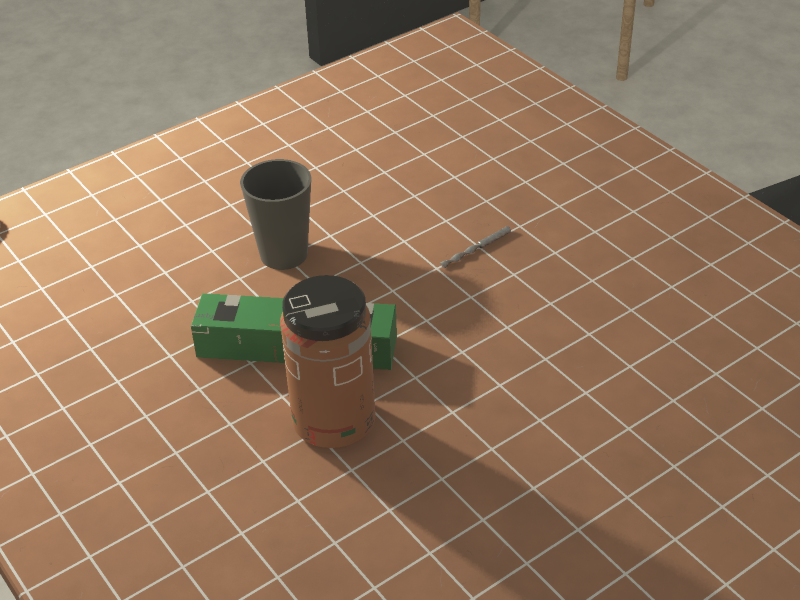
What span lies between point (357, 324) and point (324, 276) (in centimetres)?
6.0

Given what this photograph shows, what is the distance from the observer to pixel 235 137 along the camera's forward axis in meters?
1.511

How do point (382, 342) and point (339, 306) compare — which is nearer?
point (339, 306)

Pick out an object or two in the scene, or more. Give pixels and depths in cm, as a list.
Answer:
- jar (328, 360): 106.5 cm
- cup (280, 216): 127.3 cm

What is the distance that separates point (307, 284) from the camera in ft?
3.569

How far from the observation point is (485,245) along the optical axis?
1346 mm

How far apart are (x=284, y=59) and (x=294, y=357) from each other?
2.316 meters

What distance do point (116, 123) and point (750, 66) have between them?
5.151 feet

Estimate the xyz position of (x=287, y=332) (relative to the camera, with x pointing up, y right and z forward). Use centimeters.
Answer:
(-2.7, -9.4, 107.0)

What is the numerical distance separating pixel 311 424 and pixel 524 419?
19.5 cm

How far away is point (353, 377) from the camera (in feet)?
3.573

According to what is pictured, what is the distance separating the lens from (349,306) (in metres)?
1.066

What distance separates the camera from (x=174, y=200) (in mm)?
1423

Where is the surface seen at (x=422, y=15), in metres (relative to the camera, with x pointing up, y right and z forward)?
(0.747, 0.059, 3.371)

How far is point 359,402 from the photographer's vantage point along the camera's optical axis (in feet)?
3.654

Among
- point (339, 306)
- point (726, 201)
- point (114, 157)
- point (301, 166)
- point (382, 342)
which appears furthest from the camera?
point (114, 157)

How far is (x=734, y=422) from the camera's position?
1157 mm

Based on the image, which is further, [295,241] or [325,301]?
[295,241]
